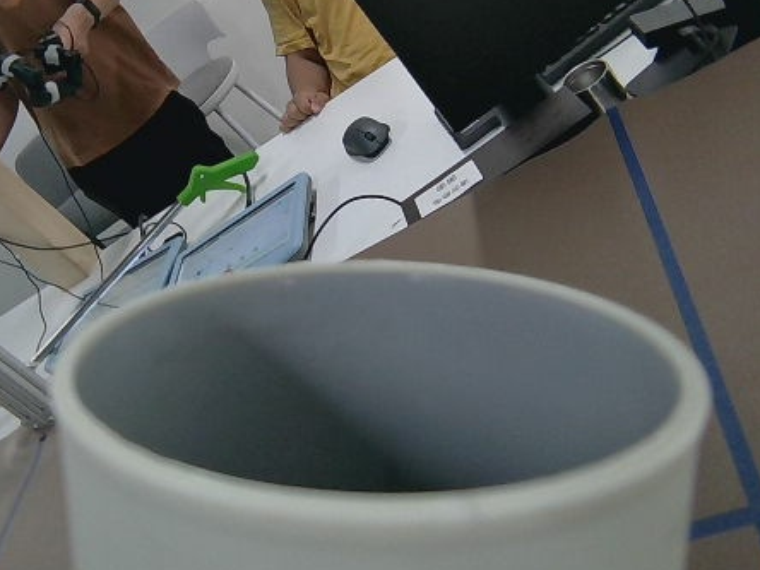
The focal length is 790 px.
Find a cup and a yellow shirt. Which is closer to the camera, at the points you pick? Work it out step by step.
Cup: pixel (377, 445), depth ≈ 14.8 cm
Yellow shirt: pixel (312, 9), depth ≈ 170.7 cm
Comparison: 14.8 < 170.7
Answer: cup
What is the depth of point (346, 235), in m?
1.122
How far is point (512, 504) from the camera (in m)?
0.074
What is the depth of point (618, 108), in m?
0.713
